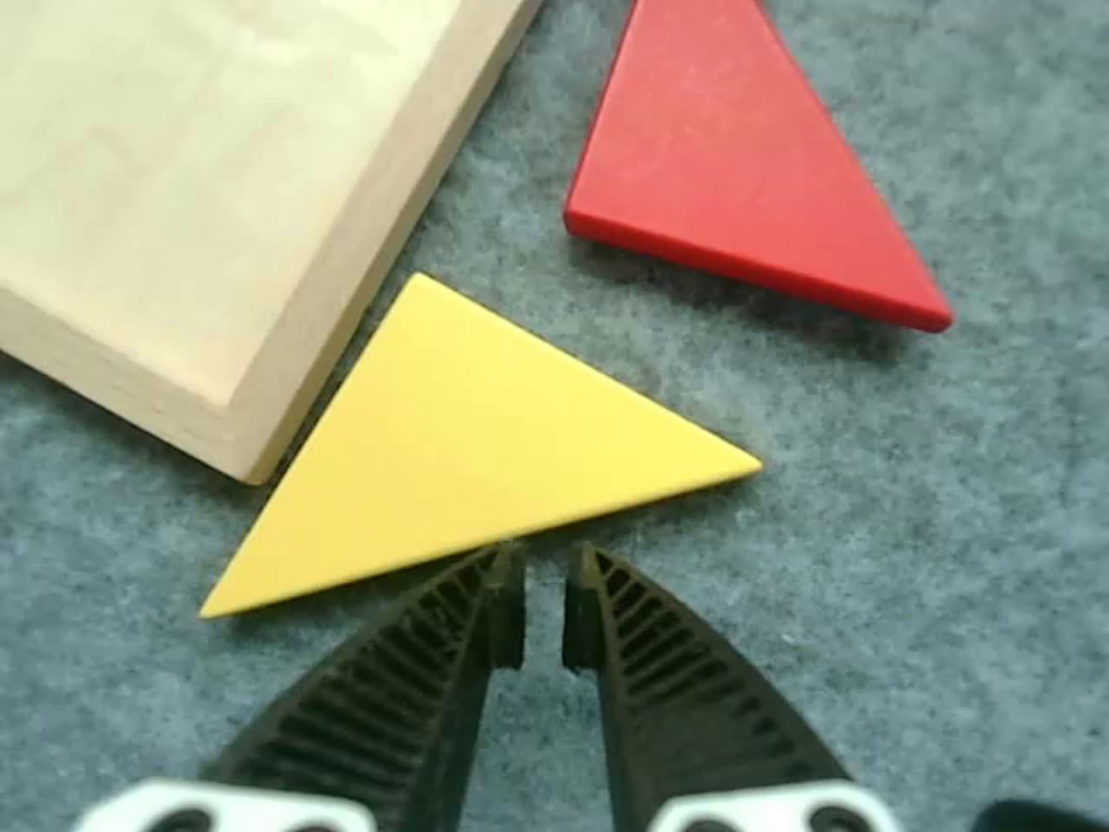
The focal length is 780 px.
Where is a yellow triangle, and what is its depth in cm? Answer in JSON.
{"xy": [463, 437], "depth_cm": 12.9}
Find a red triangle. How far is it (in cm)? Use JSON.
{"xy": [718, 169], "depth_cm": 13.3}
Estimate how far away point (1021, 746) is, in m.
0.128
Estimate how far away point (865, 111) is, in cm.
14.4
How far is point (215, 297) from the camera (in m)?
0.141
